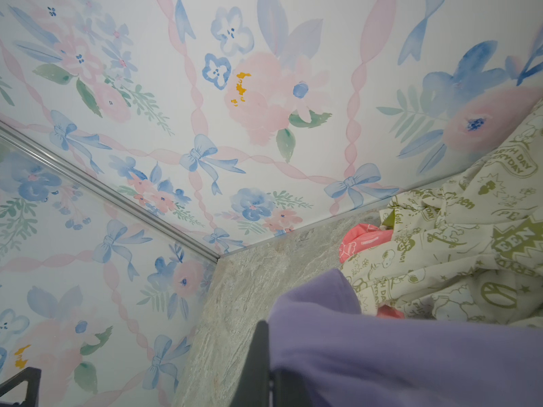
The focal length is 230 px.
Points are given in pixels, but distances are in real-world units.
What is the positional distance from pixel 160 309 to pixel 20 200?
1.661 feet

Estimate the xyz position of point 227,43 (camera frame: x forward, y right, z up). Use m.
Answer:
(0.408, -0.079, 0.269)

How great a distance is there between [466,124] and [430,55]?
0.154 meters

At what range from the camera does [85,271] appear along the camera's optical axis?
27.18 inches

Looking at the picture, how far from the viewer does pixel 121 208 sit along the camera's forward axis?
814 millimetres

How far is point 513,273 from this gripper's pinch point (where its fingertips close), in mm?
315

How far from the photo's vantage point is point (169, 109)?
529 mm

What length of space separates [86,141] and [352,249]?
766 millimetres

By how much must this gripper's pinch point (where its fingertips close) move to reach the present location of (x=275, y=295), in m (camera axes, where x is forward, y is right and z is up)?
(0.552, 0.012, -0.195)

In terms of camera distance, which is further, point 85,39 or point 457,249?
point 85,39

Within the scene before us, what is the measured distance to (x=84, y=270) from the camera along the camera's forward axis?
689 mm

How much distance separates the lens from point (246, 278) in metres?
0.787

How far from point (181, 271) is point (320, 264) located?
0.591 meters

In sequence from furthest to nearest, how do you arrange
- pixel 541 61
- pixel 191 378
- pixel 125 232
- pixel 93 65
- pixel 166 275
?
1. pixel 166 275
2. pixel 125 232
3. pixel 191 378
4. pixel 93 65
5. pixel 541 61

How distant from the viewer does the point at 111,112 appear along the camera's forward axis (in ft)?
1.850

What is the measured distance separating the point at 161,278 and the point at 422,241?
0.844 meters

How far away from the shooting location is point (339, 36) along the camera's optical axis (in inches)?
14.57

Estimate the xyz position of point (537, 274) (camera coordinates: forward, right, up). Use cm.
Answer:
(23.6, 27.3, -6.8)

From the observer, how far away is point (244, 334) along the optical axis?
649 millimetres

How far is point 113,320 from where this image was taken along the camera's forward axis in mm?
704

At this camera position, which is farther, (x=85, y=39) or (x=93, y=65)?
(x=93, y=65)

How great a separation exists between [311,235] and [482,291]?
438 mm

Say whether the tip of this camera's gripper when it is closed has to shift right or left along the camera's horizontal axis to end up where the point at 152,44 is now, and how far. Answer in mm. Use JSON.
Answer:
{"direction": "left", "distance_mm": 224}

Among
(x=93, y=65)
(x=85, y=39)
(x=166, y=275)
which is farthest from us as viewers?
(x=166, y=275)

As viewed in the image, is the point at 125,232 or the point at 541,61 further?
the point at 125,232

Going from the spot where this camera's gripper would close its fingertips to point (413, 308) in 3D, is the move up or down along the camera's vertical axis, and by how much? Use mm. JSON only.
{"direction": "down", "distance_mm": 79}

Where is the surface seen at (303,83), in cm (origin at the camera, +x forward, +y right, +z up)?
(43.2, 6.1, 21.4)
